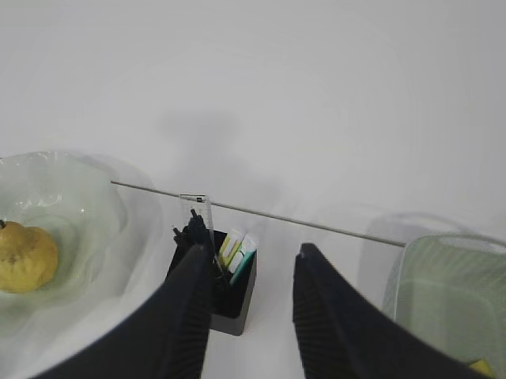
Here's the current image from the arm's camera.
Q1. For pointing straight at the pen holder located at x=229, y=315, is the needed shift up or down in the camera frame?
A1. Go down to aim at the pen holder located at x=229, y=315.

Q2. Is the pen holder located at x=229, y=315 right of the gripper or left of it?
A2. From what I can see, left.

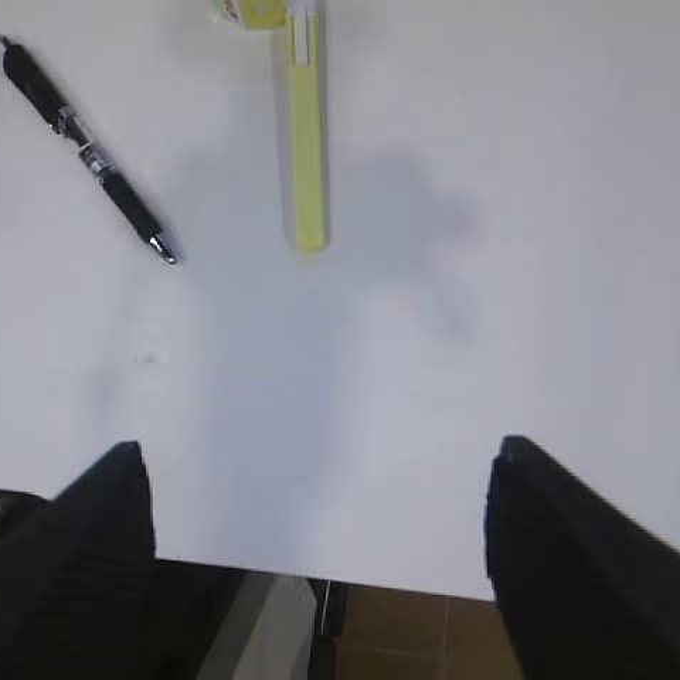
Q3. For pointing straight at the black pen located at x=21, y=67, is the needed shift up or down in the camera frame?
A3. Go up to aim at the black pen located at x=21, y=67.

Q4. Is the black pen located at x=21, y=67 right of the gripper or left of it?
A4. From what I can see, left.

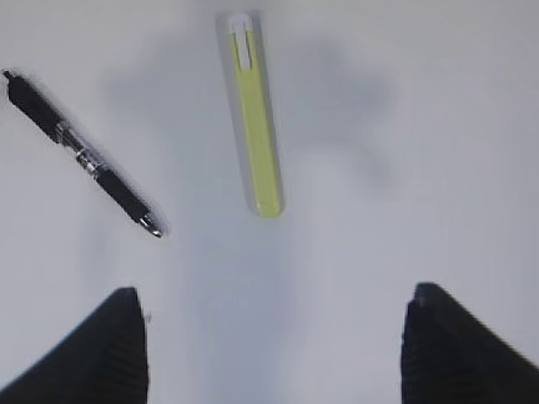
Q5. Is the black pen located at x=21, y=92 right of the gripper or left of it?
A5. From what I can see, left.

